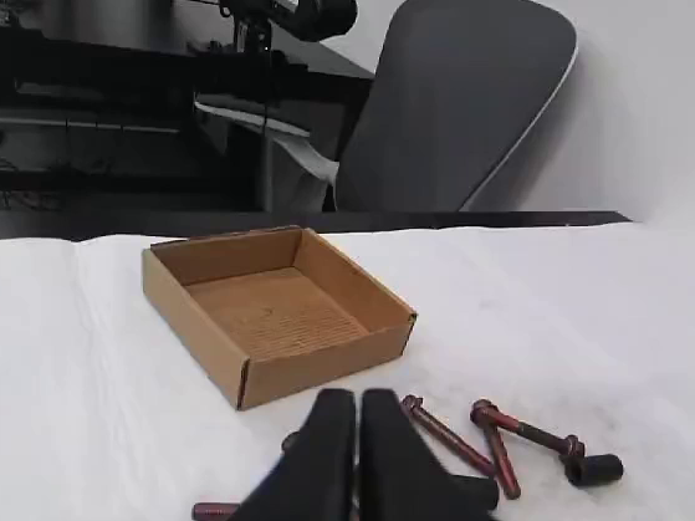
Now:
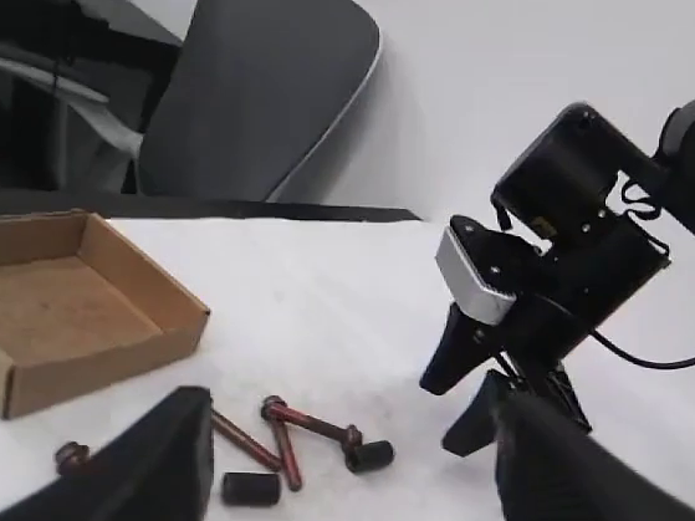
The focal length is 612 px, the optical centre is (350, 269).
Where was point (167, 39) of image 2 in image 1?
[358, 73]
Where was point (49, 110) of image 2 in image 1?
[259, 150]
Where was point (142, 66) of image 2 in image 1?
[337, 99]
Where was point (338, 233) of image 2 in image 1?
[539, 239]
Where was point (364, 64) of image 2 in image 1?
[561, 66]
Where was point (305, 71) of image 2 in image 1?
[495, 80]
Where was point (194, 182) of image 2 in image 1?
[388, 201]
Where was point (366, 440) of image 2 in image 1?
[589, 452]
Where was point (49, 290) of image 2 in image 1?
[270, 297]
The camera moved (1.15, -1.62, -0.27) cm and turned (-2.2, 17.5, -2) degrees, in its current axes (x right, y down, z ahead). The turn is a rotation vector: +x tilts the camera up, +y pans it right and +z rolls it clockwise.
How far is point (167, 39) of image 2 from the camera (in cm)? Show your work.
Match in image 1: (358, 73)
Lens distortion: small
Corrected for the turn = (358, 73) rotated by (2.2, -17.5, 2) degrees = (172, 35)
Disparity in x = 172 - 167 = 5 px, too small to triangulate
Estimated depth ~ 141.8 cm
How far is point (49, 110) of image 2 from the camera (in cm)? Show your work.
Match in image 1: (259, 150)
Lens distortion: small
Corrected for the turn = (259, 150) rotated by (2.2, -17.5, 2) degrees = (56, 105)
Disparity in x = 56 - 49 = 7 px, too small to triangulate
Estimated depth ~ 200.5 cm
